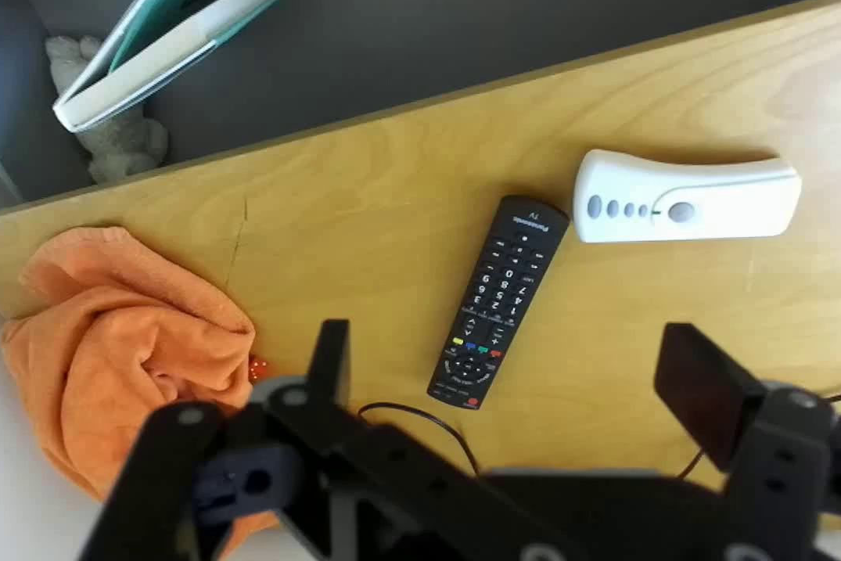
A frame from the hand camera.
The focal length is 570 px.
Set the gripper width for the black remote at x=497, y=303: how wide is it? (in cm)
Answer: It measures about 4.8 centimetres.
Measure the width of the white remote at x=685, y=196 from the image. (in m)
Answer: That'd be about 0.048 metres.
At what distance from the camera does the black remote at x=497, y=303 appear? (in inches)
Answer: 17.2 inches, roughly.
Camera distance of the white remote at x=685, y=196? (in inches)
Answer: Approximately 14.0 inches.
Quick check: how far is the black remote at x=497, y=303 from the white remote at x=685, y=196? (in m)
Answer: Estimated: 0.148 metres.
